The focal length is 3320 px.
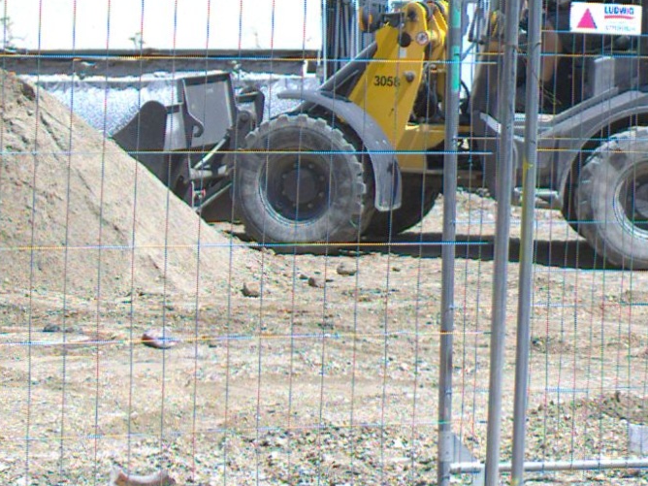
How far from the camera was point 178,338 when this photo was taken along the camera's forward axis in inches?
612

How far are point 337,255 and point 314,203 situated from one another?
39 cm

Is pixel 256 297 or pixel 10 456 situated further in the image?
pixel 256 297

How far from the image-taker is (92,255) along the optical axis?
1885cm

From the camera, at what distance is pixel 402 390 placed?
46.9 ft

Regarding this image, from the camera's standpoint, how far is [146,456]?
12.4 m

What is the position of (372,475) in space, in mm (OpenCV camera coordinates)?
(164, 795, 11460)

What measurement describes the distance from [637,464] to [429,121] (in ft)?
32.7

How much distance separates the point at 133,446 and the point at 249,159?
995cm

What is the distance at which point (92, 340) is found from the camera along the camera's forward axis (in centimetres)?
1572

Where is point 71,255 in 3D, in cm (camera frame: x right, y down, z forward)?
(-143, 7, 1883)

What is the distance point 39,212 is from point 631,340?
3813 millimetres

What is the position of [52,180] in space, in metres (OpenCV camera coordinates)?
(-1.57, -0.35, 19.18)

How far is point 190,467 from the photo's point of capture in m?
11.9

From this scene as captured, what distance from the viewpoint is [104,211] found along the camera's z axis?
19187 mm

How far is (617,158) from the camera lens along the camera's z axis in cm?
2118

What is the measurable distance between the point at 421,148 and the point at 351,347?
6.10m

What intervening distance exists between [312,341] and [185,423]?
2.97 m

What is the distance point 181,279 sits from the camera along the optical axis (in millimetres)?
18976
